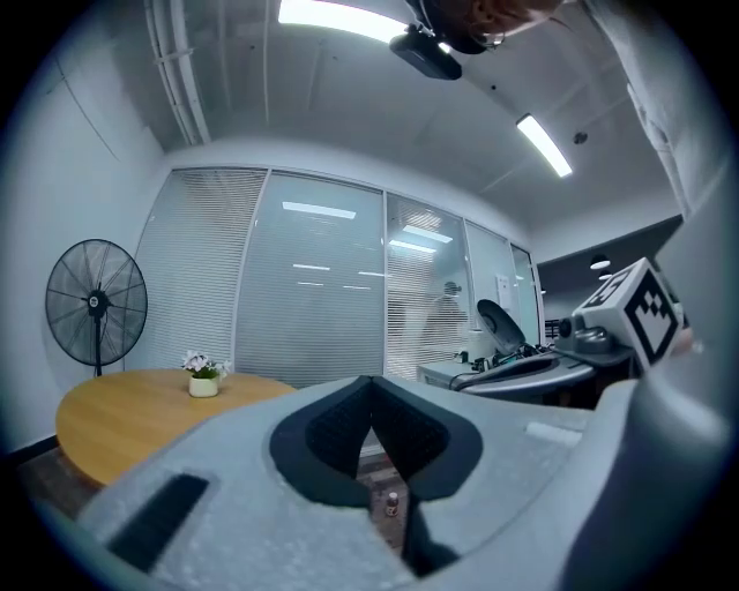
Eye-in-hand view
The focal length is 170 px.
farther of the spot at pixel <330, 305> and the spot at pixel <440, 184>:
The spot at pixel <440, 184>
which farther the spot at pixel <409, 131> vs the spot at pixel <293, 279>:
The spot at pixel <409, 131>
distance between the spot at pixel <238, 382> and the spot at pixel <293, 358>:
40.5cm
